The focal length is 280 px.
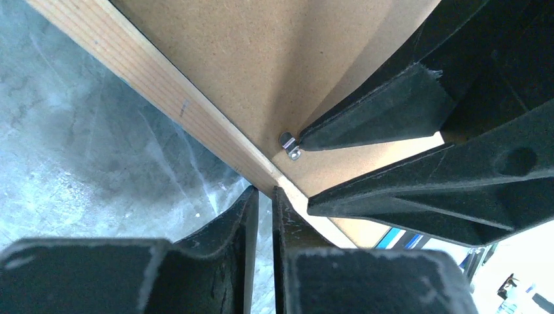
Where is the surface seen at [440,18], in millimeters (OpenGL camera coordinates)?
(63, 54, -107)

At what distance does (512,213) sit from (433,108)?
5.4cm

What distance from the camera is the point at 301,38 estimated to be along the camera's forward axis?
12.7 cm

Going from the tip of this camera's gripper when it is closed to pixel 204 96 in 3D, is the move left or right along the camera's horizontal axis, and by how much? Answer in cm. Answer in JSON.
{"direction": "left", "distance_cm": 2.3}

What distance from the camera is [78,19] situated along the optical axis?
74 millimetres

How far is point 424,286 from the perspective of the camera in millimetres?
31

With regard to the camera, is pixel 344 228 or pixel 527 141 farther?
pixel 344 228

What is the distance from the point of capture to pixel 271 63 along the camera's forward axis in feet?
0.406

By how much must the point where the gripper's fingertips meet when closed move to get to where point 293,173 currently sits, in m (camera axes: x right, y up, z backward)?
(0.016, 0.009, -0.018)

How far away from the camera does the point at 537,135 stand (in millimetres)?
74

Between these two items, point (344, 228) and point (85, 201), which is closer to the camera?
point (85, 201)

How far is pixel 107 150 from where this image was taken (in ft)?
0.365

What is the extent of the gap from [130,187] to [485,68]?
16.0 cm

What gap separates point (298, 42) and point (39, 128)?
105 millimetres

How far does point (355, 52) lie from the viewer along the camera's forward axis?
0.150m

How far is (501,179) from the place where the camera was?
8.0 cm

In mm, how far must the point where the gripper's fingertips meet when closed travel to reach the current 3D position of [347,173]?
77

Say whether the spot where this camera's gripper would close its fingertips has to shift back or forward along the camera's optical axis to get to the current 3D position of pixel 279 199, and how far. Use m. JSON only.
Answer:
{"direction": "back", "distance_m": 0.031}

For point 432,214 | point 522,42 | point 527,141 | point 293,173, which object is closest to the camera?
point 527,141

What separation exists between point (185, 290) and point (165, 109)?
0.071 m

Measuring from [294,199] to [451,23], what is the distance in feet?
0.360

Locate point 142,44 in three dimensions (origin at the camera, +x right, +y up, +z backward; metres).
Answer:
(-0.040, 0.034, -0.084)

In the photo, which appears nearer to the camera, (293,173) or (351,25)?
(351,25)

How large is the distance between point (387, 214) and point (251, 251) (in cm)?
6.5

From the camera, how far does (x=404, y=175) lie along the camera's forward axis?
0.332 feet

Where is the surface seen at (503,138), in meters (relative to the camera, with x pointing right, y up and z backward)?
(0.066, 0.006, -0.081)

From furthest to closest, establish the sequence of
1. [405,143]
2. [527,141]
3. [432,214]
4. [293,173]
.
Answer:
[405,143], [293,173], [432,214], [527,141]
